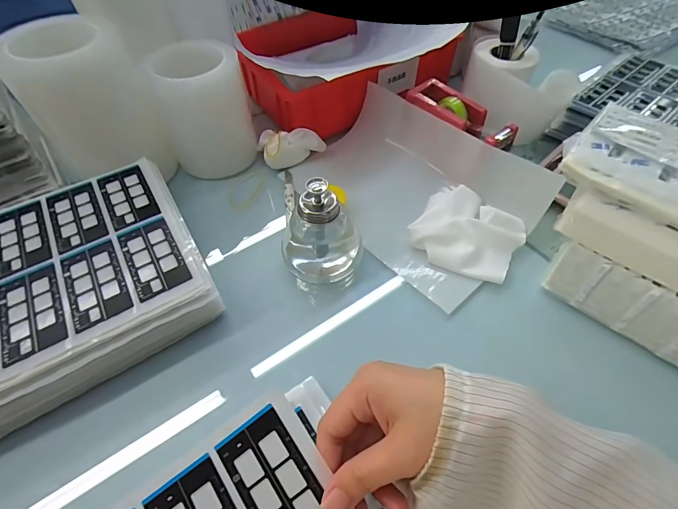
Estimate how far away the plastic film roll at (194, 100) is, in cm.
46.3
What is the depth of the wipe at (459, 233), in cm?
38.6
